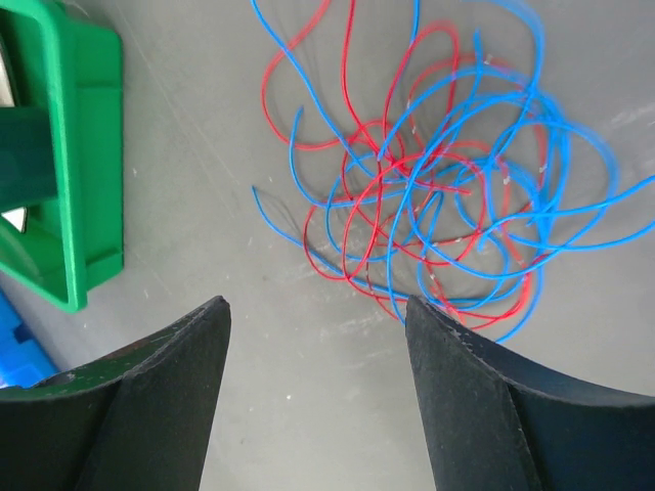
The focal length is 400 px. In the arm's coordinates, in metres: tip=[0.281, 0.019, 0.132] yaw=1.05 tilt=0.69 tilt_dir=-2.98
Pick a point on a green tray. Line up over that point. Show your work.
Green tray: at (64, 58)
Spot straight below the gripper: (405, 224)
Error right in the image: about -0.215 m
Error up in the image: about 0.093 m
Image right, in the arm's axes = (cos(yaw), sin(yaw)) = (cos(1.05), sin(1.05)) = (0.498, 0.867)
Image up, in the arm's axes = (-sin(yaw), cos(yaw)) = (-0.867, 0.498)
Move = error right * image right + error up * image up = -0.215 * (0.498, 0.867) + 0.093 * (-0.867, 0.498) = (-0.188, -0.140) m
New position = tip + move = (0.281, 0.019) + (-0.188, -0.140) = (0.093, -0.121) m
Distance to move = sqrt((-0.188)^2 + (-0.140)^2) = 0.234 m
Lined up already (within 0.02 m)? 0.234 >= 0.02, so no
